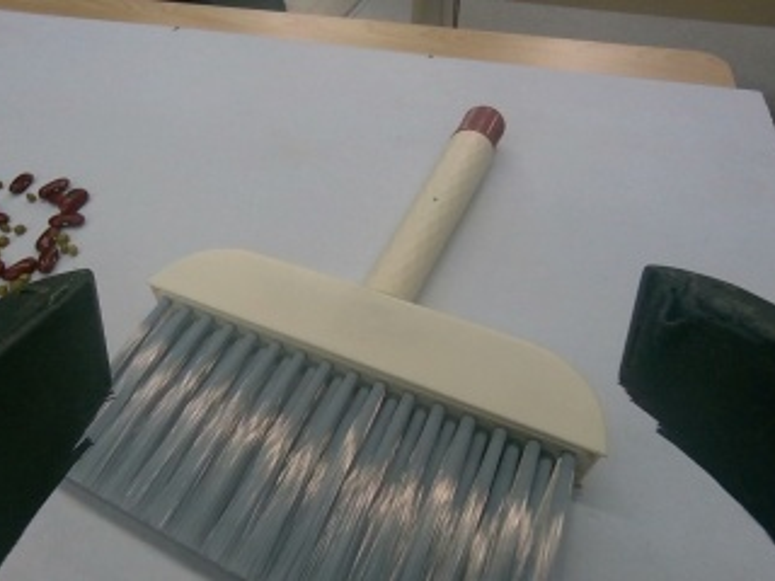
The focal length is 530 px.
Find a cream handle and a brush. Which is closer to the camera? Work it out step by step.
Cream handle: pixel (410, 255), depth ~ 21.5 cm
Brush: pixel (347, 439), depth ~ 16.2 cm
Comparison: 16.2 < 21.5
Closer to the camera: brush
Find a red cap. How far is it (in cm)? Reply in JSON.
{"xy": [485, 122], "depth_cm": 26.6}
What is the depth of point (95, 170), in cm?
28.5
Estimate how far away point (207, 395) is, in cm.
18.3
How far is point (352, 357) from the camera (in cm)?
16.9
